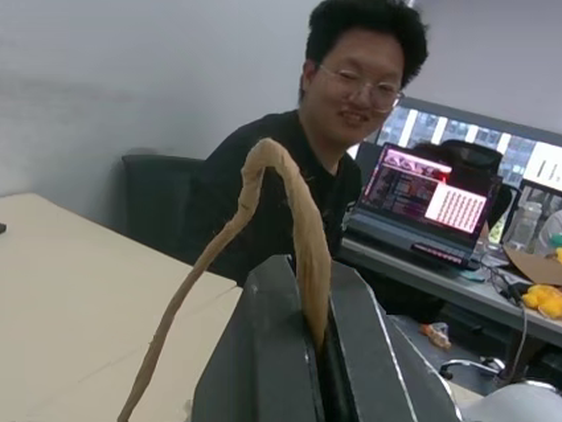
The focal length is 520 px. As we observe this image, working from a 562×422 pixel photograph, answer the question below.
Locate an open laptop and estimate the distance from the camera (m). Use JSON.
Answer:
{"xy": [425, 205], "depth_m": 1.425}

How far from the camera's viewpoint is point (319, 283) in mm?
71

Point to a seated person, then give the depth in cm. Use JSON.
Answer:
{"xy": [325, 163], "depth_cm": 93.1}

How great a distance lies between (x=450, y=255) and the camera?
1.283 metres

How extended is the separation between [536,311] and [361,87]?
2.049ft

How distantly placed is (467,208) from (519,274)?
0.216 meters

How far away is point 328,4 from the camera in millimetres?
866

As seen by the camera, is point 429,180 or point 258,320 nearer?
point 258,320

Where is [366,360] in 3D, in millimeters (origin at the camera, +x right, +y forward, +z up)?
(10, 64, -18)

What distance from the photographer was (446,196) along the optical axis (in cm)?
140.7

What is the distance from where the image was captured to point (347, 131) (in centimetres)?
89.6

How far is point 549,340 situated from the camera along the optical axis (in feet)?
3.584

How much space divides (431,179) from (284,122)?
2.138 feet

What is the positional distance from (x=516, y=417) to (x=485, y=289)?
101.3 cm

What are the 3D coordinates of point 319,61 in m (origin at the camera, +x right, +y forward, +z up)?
(0.062, 0.888, 0.249)

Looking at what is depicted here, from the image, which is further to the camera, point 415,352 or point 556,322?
point 556,322

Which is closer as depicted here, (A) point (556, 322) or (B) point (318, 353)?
(B) point (318, 353)

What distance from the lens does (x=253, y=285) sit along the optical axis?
0.250 feet

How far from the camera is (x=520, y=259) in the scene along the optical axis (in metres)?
1.263
